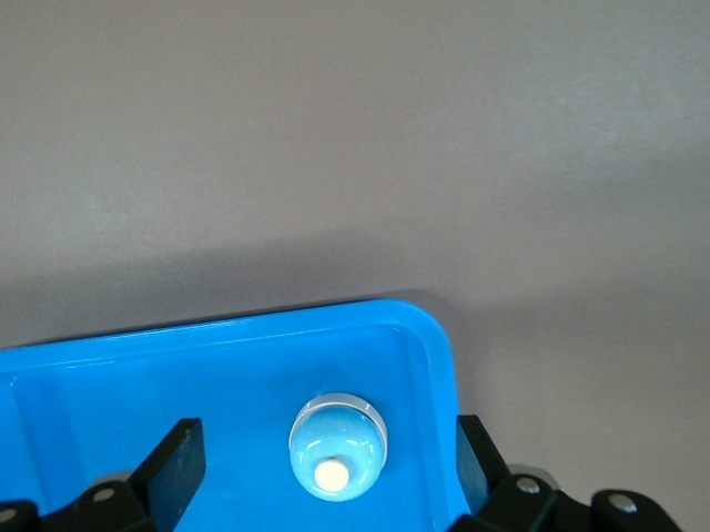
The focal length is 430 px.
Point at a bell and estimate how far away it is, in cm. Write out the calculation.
Pixel: (338, 447)
Edges: (288, 447), (387, 447)
Size in the image = 387 − 288 = 99 px
Real size ≈ 6.1 cm
Depth = focal length × real size ÷ size in the image = 430 × 6.1 ÷ 99 = 26.5 cm
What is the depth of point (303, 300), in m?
0.277
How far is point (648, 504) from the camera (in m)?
0.095
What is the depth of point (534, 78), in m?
0.246
